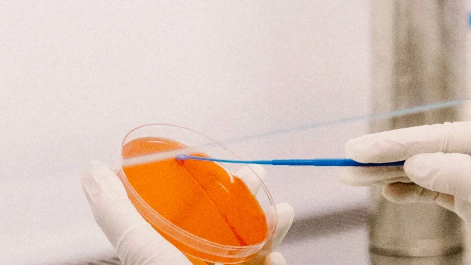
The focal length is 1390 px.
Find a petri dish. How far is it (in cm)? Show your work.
Location: (197, 194)
Edges: (123, 140), (264, 245)
Apparent size = √((264 - 123)² + (245 - 140)²) = 176 px
Physical size ≈ 9.7 cm
Depth = focal length × physical size / apparent size = 1390 × 9.7 / 176 = 76.6 cm
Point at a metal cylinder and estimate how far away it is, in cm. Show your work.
Location: (413, 230)
Edges: (370, 226), (462, 235)
Apparent size = √((462 - 370)² + (235 - 226)²) = 92 px
Physical size ≈ 7.5 cm
Depth = focal length × physical size / apparent size = 1390 × 7.5 / 92 = 113.3 cm
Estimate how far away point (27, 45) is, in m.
0.958
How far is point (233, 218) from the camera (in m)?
0.773
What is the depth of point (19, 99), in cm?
95.3
